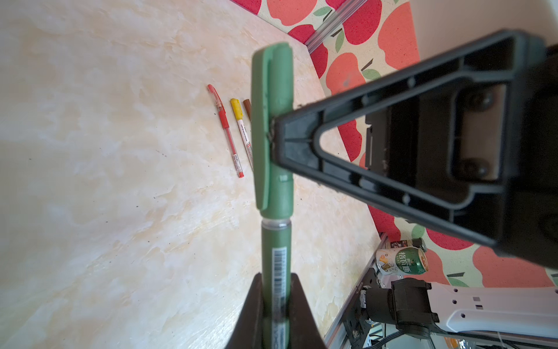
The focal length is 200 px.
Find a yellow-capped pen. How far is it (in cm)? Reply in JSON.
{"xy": [235, 102], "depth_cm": 36.4}
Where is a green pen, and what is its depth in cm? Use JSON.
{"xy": [272, 60], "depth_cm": 6.4}
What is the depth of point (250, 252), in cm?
30.0
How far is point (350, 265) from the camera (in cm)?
47.9
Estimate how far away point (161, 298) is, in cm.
20.8
